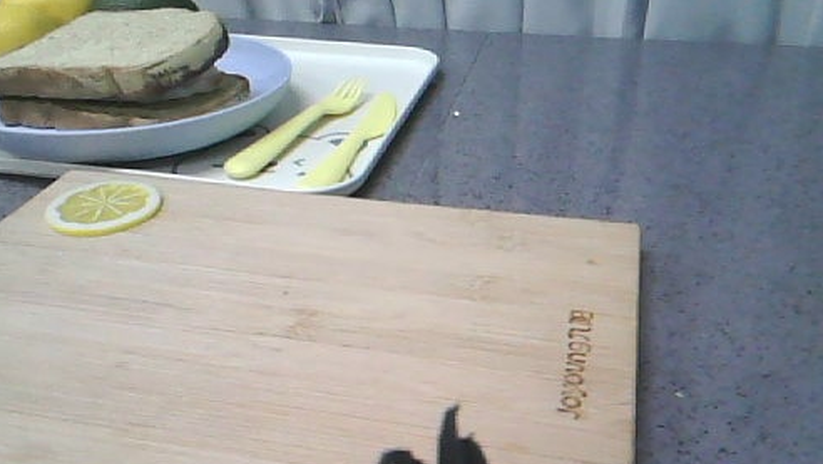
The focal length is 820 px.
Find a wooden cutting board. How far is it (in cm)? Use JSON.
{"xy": [173, 396], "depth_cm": 32.2}
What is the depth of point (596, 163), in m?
0.527
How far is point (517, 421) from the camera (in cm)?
30.7
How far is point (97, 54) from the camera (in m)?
0.518
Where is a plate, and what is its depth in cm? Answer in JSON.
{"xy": [265, 64], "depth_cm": 62.5}
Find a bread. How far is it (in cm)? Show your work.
Location: (127, 56)
Opposite edges: (2, 55), (219, 55)
Size in pixels = 219 - 2 = 217 px
True size ≈ 14.8 cm
Depth = focal length * true size / size in pixels = 820 * 14.8 / 217 = 55.9 cm
